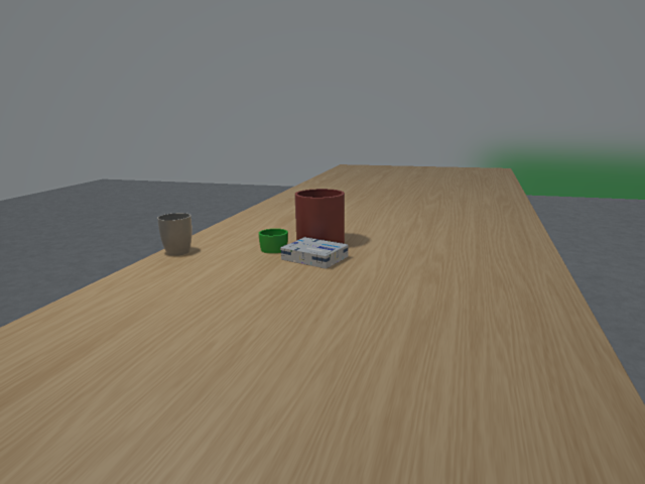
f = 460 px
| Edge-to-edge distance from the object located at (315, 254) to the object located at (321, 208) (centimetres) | 0.6 cm |
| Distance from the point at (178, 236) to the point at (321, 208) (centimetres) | 22.6 cm |
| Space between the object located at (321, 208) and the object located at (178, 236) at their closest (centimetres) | 16.7 cm |
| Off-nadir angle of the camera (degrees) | 73 degrees |
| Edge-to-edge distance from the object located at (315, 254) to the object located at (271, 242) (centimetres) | 1.8 cm |
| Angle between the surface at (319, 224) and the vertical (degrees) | 0 degrees |
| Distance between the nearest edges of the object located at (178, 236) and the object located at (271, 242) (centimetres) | 10.6 cm |
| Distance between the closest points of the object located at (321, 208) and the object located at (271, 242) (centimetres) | 2.0 cm |
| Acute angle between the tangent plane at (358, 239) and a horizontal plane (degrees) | 0 degrees |
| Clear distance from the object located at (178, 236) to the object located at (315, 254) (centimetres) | 15.2 cm |
